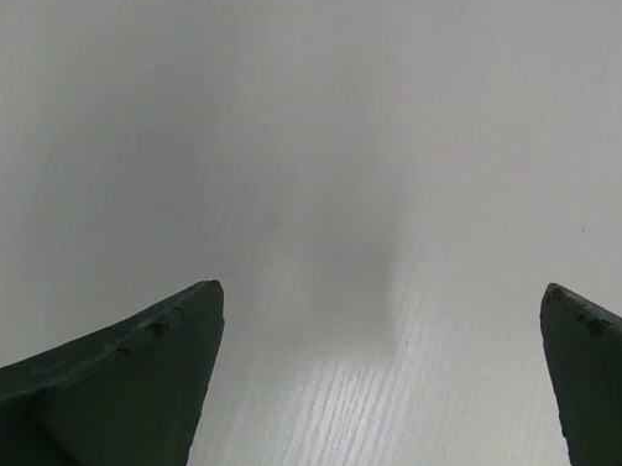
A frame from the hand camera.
Prompt: Measured from the camera, is point [429, 95] farther than point [50, 445]? Reply YES or NO.
Response: YES.

Prompt: What's the depth to point [127, 413], in cm? Answer in a sentence.
Response: From the viewpoint of this photo, point [127, 413] is 10 cm away.

Prompt: What's the length of the vector from point [553, 199] to point [127, 413], in cm? Answer in a sentence.
Response: The vector from point [553, 199] to point [127, 413] has a length of 23 cm.

Prompt: Point [108, 267] is how far from the camera, in cm? Answer in a sentence.
Response: The distance from the camera to point [108, 267] is 24 cm.

Prompt: Tell me the distance from the viewpoint to point [1, 57]. Give it in cm. Answer in a sentence.
Response: In camera coordinates, point [1, 57] has a depth of 24 cm.

Prompt: Tell me how far it is between point [108, 267] and point [1, 57]. Give it in cm. Answer in a sentence.
Response: The straight-line distance between point [108, 267] and point [1, 57] is 10 cm.

Prompt: Estimate the distance from the camera to point [162, 373]. Give it in cm. Answer in a sentence.
Response: From where the picture was taken, point [162, 373] is about 12 cm away.

Prompt: Point [162, 373] to point [50, 445], how far, in cm? Answer in a sentence.
Response: The distance of point [162, 373] from point [50, 445] is about 4 cm.

